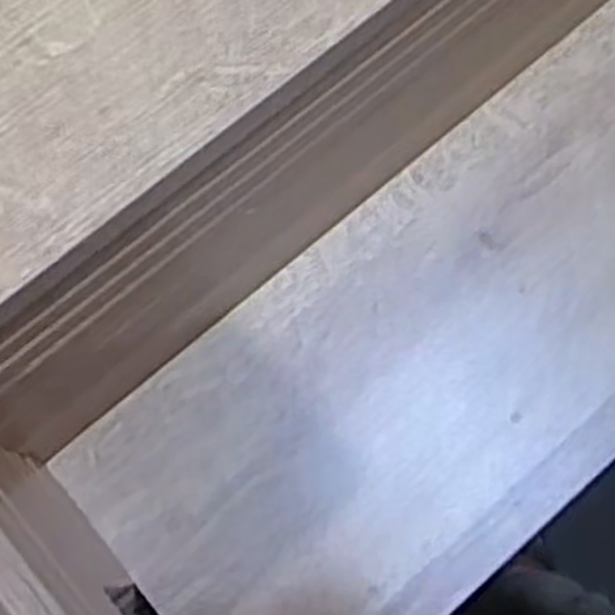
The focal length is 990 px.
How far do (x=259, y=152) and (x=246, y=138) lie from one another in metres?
0.018

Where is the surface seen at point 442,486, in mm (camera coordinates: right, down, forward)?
(48, 63, 356)

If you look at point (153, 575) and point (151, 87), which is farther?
point (153, 575)

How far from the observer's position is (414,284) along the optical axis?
0.374 meters

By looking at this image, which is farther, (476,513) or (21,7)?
(476,513)

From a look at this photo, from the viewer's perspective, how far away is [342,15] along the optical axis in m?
0.242

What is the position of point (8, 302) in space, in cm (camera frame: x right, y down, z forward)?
(-6.8, -0.1, 22.7)

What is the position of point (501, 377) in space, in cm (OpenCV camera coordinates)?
(7.1, 2.5, 36.5)

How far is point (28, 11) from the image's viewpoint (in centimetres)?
24.1

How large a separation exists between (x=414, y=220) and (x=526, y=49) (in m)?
0.081

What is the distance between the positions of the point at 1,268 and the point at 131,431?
14.6cm

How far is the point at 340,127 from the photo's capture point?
0.957ft

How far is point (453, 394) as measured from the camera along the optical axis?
1.189 ft

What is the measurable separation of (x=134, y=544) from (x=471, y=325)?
144 mm

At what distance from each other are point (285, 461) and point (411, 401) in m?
0.050

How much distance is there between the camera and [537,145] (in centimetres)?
38.7

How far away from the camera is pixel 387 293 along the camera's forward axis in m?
0.372

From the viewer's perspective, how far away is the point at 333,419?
0.360 meters

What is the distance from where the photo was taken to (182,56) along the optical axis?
23.8 cm

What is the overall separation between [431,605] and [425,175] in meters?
0.158

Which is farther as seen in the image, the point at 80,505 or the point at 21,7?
the point at 80,505
